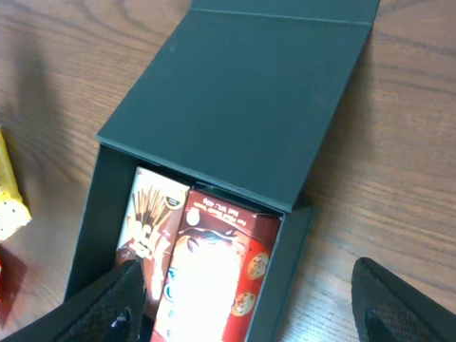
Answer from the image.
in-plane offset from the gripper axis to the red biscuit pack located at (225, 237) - left by 1.4 cm; down by 6.9 cm
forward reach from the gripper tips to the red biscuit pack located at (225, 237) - 11.4 cm
